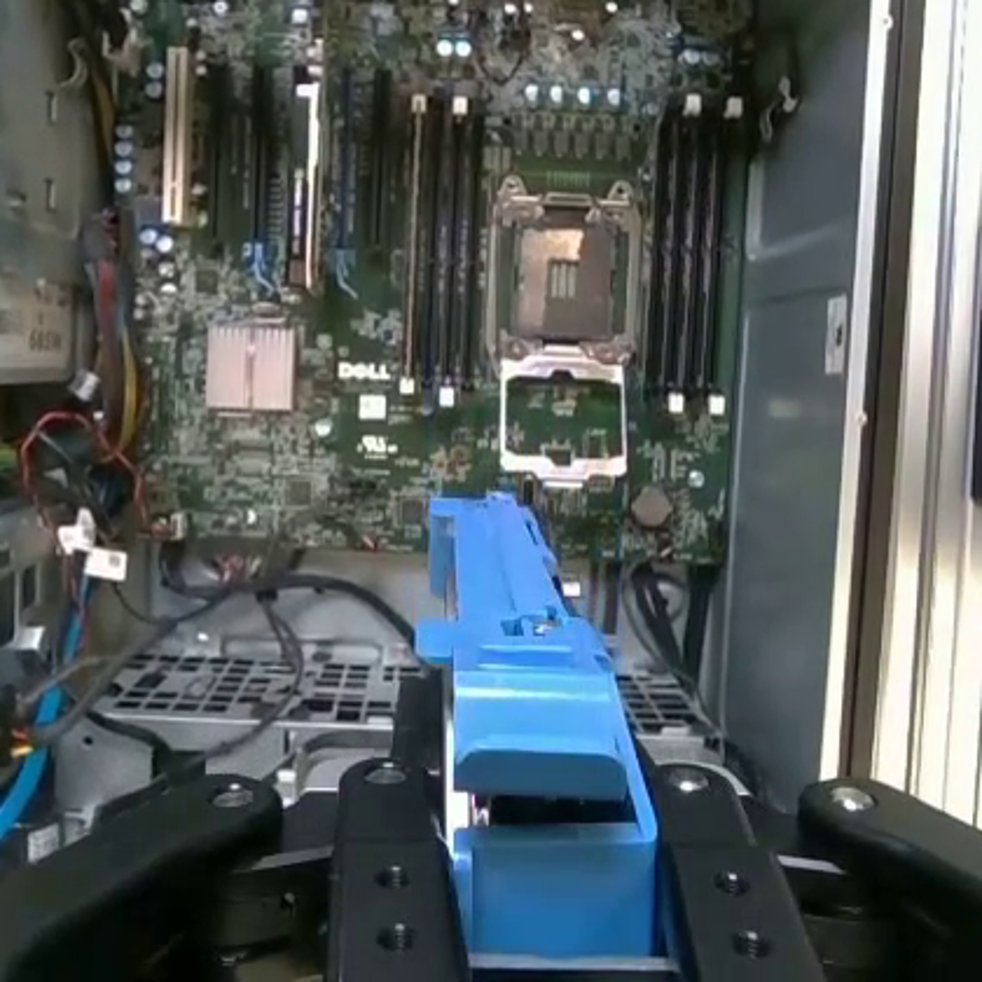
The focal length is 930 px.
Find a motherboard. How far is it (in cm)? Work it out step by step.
Location: (433, 216)
Opposite edges: (130, 242), (737, 268)
Apparent size = sqrt((737 - 130)^2 + (268 - 242)^2) = 608 px
True size ≈ 31.4 cm
Distance from the camera = focal length * true size / apparent size = 930 * 31.4 / 608 = 48.0 cm
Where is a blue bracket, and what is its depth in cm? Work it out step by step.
Location: (557, 889)
Opposite edges: (453, 741), (622, 714)
Apparent size = sqrt((622 - 453)^2 + (741 - 714)^2) = 171 px
True size ≈ 2.0 cm
Distance from the camera = focal length * true size / apparent size = 930 * 2.0 / 171 = 10.9 cm
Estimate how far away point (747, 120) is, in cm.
46.8
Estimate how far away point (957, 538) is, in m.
0.519
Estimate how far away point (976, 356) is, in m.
0.512
